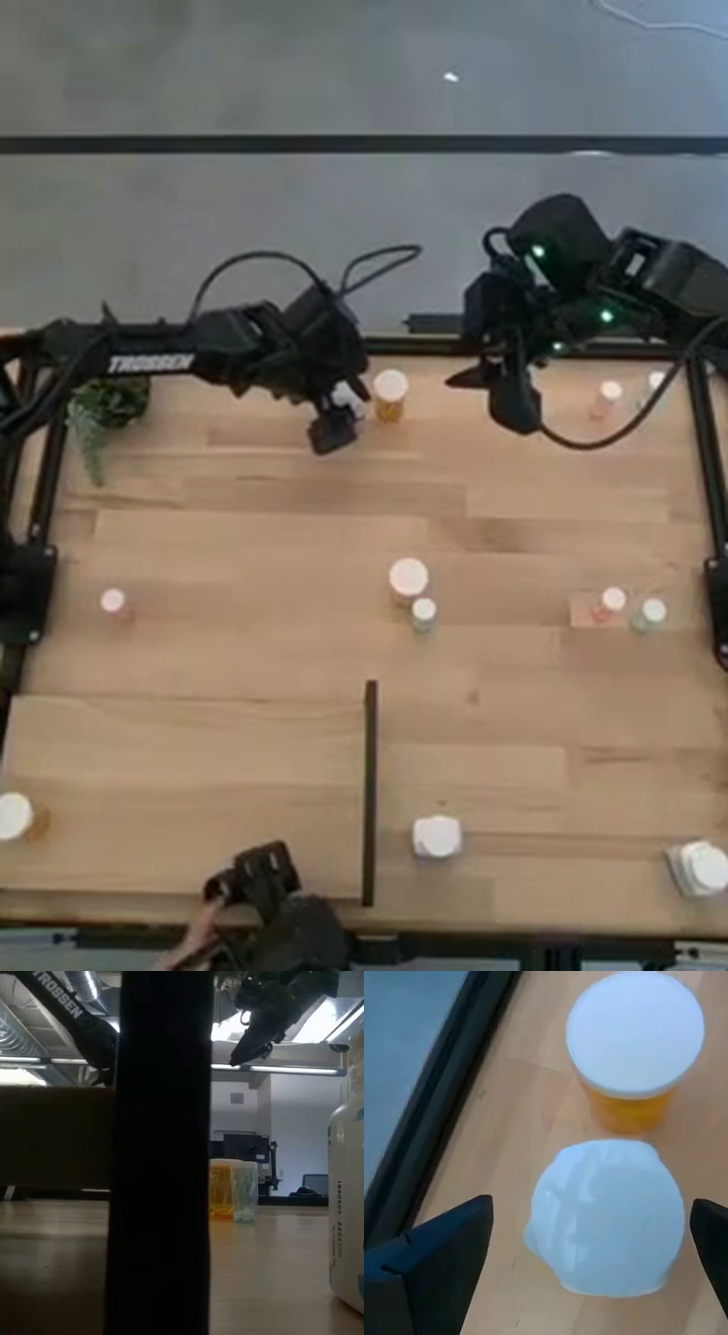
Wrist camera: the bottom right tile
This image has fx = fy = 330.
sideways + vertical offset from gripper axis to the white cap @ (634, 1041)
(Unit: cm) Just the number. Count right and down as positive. [1.4, -5.4]
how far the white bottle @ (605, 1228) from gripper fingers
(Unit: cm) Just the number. 1.6
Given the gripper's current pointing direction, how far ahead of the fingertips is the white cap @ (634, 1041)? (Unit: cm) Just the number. 1.9
